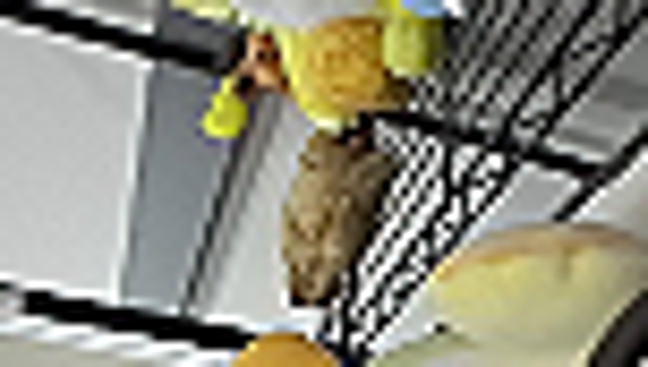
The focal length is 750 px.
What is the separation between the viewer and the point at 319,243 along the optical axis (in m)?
0.629

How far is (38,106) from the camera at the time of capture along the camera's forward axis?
1.105 m

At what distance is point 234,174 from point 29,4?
0.382m

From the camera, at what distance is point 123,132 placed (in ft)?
3.705

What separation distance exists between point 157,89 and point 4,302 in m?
0.346

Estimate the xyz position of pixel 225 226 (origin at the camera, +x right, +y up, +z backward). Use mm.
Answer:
(-162, -74, -1310)

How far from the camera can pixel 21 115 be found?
1127 mm

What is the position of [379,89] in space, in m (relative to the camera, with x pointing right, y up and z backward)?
(0.047, 0.077, -0.616)

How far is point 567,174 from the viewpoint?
952mm

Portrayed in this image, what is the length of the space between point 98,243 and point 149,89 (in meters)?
0.546

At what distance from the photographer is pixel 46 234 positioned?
4.709 feet

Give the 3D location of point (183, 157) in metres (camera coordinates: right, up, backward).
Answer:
(-0.191, 0.034, -1.088)

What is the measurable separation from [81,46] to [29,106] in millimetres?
169

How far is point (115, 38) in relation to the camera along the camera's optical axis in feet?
2.936

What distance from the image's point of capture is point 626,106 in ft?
3.019

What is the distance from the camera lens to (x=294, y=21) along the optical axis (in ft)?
2.034
